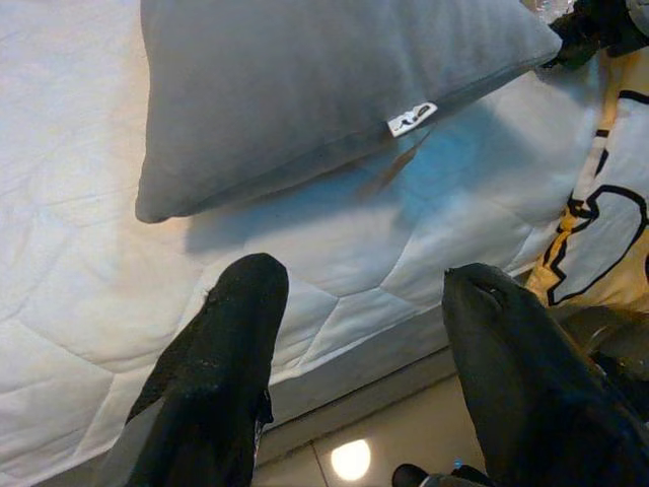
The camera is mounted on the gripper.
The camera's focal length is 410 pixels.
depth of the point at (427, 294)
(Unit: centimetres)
37.1cm
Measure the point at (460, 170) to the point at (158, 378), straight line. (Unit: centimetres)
32.6cm
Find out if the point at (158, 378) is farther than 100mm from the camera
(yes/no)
no
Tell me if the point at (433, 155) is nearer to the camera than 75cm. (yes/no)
yes
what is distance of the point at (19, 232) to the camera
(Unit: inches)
13.9in
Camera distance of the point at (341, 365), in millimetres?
417mm
